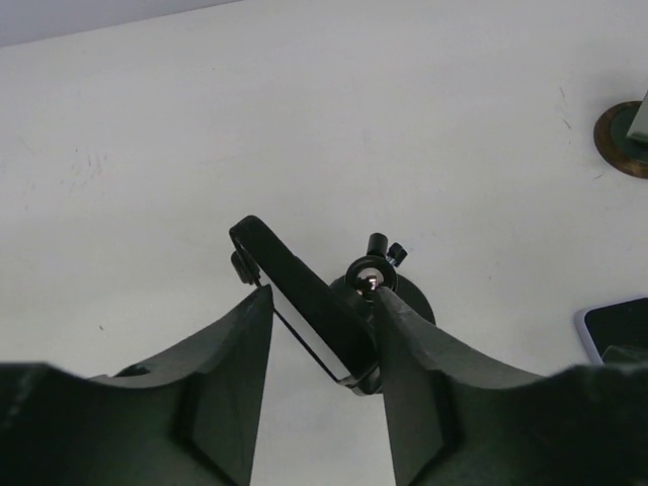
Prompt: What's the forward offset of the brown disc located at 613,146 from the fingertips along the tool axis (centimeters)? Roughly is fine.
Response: Counting only the direction the gripper points, the brown disc located at 613,146 is ahead of the jaw tips by 26 centimeters.

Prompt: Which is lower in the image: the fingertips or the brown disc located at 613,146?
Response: The fingertips are lower in the image.

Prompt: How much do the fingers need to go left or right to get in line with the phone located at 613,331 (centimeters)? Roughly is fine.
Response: Relative to the jaws, the side-to-side position of the phone located at 613,331 is 25 centimeters to the right.

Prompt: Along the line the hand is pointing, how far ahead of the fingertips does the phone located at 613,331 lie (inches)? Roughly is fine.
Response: In the gripper's forward direction, the gap from the tips to the phone located at 613,331 measures 3 inches.

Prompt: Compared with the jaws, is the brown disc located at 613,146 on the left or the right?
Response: In this image, the brown disc located at 613,146 sits on the gripper's right.

